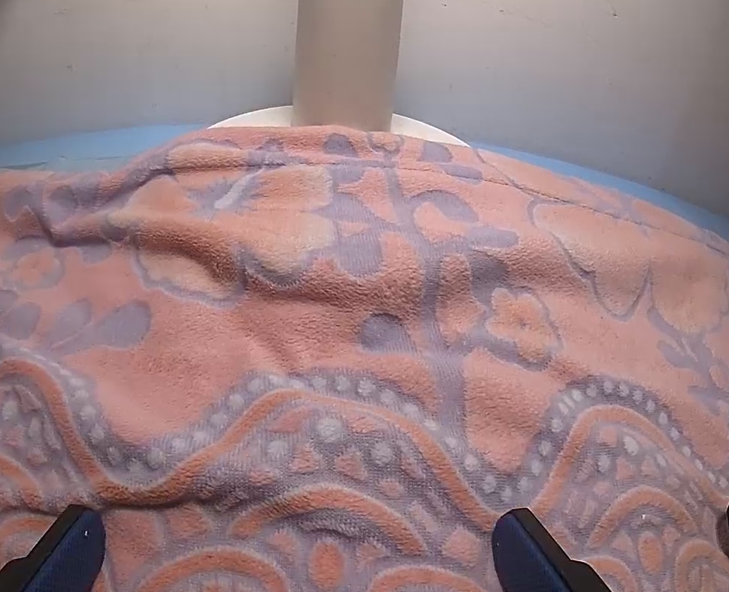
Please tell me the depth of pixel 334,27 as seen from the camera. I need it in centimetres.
22.9 cm.

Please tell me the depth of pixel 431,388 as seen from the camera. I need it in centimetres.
11.0 cm.

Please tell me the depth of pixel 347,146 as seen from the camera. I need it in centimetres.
18.0 cm.

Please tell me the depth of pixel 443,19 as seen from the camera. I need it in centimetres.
29.5 cm.

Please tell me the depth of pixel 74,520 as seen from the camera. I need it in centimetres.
6.9 cm.

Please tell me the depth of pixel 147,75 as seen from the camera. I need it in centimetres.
30.2 cm.

